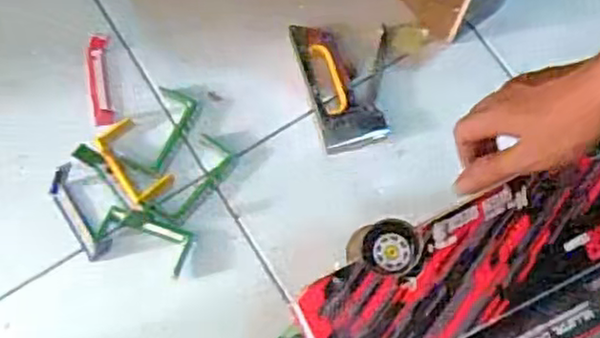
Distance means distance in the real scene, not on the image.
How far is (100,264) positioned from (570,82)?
0.555m

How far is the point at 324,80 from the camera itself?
2.776ft

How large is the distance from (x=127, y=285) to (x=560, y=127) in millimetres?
524

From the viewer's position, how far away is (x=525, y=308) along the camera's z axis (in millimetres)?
517

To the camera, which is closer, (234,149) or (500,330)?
(500,330)

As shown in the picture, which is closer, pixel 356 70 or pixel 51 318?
pixel 51 318

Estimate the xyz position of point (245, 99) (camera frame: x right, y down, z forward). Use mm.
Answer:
(-69, -87, 851)

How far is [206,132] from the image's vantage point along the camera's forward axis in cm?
83.4

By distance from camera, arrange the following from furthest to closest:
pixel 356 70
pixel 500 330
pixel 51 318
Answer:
pixel 356 70, pixel 51 318, pixel 500 330

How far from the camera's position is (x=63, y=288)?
77.3cm

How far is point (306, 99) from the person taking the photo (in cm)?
84.1

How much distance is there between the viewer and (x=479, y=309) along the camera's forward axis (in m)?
0.516

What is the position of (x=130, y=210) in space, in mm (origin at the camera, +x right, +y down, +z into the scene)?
(-196, 48, 788)

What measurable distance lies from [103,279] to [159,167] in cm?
14.4

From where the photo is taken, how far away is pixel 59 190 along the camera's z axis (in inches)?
31.91

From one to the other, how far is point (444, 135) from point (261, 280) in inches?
11.25

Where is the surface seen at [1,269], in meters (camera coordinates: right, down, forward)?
(-0.361, 0.122, 0.830)

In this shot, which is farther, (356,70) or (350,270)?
(356,70)

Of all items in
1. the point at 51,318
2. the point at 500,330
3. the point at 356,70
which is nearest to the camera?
the point at 500,330

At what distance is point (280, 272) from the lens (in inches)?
31.30

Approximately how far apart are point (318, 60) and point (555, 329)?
456 millimetres

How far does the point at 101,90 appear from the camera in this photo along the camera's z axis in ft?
2.696

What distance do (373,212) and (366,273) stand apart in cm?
30.1
